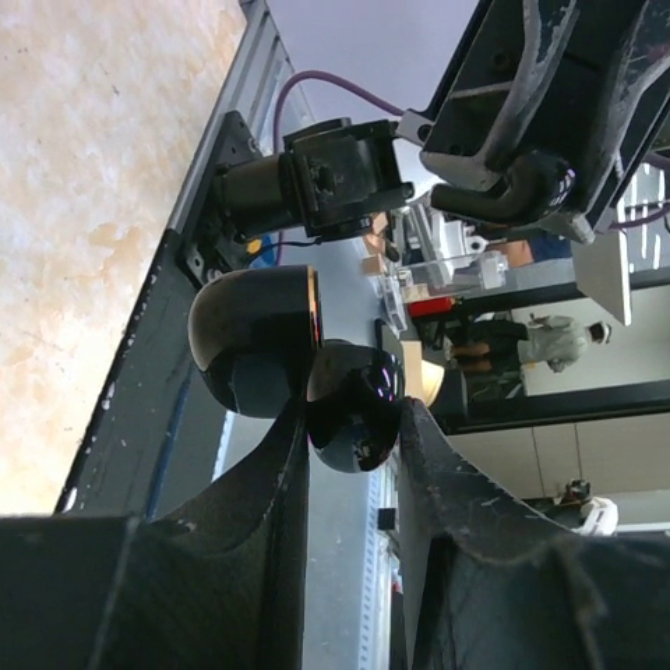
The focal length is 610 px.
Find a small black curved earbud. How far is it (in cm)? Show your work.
Pixel: (358, 376)
Endpoints: (344, 470), (361, 347)
Span in the image = sqrt((361 - 344)^2 + (470 - 347)^2) = 124 px
Real span: about 2.9 cm
Distance from the camera = focal length * real span / span in the image = 610 * 2.9 / 124 = 14.3 cm
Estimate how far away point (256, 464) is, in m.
0.102
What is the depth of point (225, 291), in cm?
13.3
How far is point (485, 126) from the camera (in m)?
0.189
